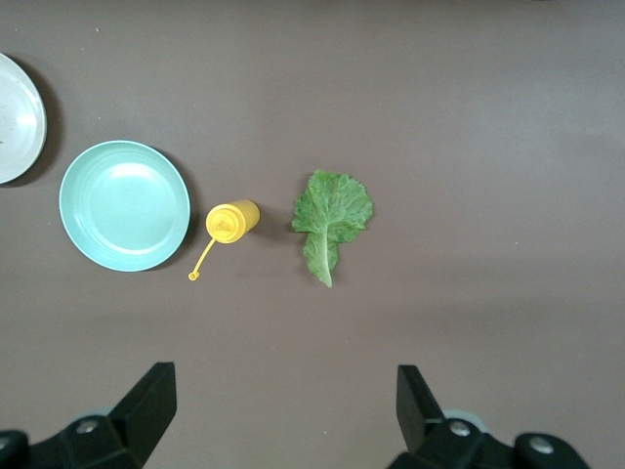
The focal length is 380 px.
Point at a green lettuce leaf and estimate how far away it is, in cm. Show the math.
Pixel: (335, 205)
Edge pixels: (305, 257), (352, 178)
Size in pixels = sqrt((352 - 305)^2 + (257 - 178)^2) = 92 px
Real size: about 14.0 cm
Depth = focal length * real size / size in pixels = 380 * 14.0 / 92 = 57.8 cm
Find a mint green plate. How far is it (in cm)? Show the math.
Pixel: (124, 205)
Edge pixels: (125, 141), (125, 271)
Size in pixels = 271 - 141 = 130 px
Real size: about 19.7 cm
Depth = focal length * real size / size in pixels = 380 * 19.7 / 130 = 57.6 cm
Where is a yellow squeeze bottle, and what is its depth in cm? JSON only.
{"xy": [230, 220], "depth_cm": 44.2}
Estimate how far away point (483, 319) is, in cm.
61.8
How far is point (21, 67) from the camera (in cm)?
56.1
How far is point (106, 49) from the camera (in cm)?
55.6
